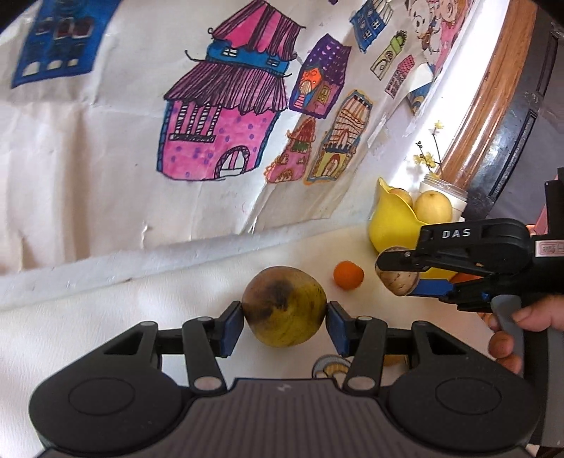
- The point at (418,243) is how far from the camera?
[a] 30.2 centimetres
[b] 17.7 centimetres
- b
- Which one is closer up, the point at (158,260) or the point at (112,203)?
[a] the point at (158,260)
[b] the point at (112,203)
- b
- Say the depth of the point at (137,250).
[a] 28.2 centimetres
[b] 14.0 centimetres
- b
